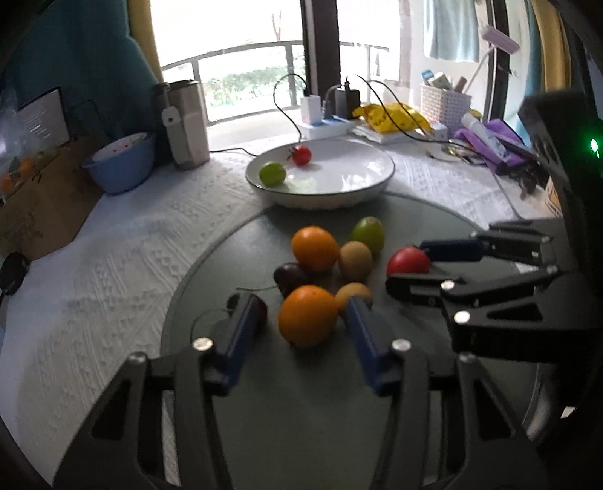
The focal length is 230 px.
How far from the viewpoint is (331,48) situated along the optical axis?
38.1 centimetres

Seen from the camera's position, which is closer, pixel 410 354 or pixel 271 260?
pixel 410 354

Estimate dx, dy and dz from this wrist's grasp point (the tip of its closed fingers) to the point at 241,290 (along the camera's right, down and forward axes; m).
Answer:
(-0.044, 0.001, 0.038)

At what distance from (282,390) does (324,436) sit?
0.121 ft

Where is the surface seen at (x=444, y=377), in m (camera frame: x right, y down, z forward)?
(0.050, 0.047, 0.059)

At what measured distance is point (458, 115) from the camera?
1.179ft

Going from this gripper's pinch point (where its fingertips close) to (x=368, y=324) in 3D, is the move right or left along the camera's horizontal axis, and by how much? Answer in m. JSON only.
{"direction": "right", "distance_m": 0.028}

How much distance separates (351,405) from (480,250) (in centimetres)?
13.3

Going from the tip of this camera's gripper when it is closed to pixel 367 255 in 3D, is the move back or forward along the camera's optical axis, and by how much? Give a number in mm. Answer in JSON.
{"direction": "forward", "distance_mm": 30}

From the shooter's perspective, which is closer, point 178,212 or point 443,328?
point 443,328

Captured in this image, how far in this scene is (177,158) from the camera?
1.060 feet

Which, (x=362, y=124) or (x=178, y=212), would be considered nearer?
(x=178, y=212)

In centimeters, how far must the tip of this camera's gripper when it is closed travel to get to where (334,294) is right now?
3.8

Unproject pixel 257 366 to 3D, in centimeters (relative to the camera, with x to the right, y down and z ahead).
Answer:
(-2.6, 7.4, 12.5)

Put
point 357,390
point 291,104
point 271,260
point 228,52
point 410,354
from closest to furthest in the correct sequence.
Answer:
1. point 410,354
2. point 357,390
3. point 271,260
4. point 228,52
5. point 291,104

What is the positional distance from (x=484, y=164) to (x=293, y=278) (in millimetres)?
421

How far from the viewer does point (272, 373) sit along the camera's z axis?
12.1 centimetres

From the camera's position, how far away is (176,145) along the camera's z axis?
0.311 metres

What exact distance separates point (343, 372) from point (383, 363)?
0.061m

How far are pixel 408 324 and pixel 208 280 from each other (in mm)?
154

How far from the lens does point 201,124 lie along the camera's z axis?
1.098ft

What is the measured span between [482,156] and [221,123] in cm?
182.6

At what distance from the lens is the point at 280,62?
4.821 ft

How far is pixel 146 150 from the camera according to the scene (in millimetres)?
311

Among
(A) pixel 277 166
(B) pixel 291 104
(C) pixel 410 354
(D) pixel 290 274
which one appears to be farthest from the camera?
(B) pixel 291 104

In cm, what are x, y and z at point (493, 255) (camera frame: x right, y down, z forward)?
(13.9, 0.9, 12.3)

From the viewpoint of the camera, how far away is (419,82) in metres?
1.505
